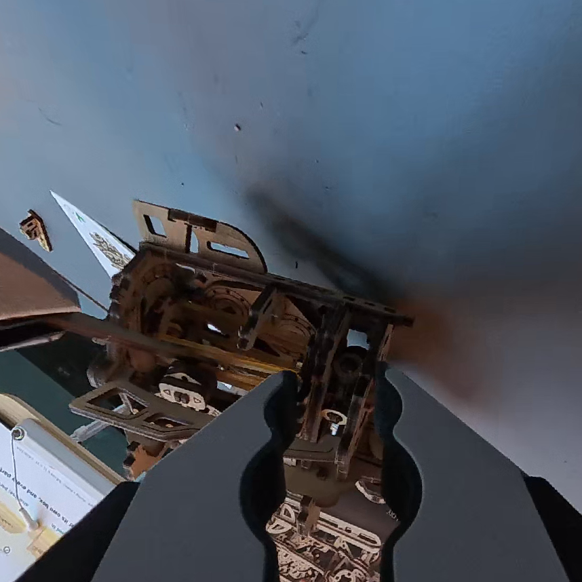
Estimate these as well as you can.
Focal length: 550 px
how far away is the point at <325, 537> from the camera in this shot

Around 0.386 m

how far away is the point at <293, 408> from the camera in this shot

Around 0.128 m

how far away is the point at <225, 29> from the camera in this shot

Around 0.134 m

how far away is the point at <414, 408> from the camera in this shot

Around 0.108 m

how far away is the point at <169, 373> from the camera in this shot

Around 0.160 m

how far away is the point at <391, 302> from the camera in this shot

Around 0.169 m

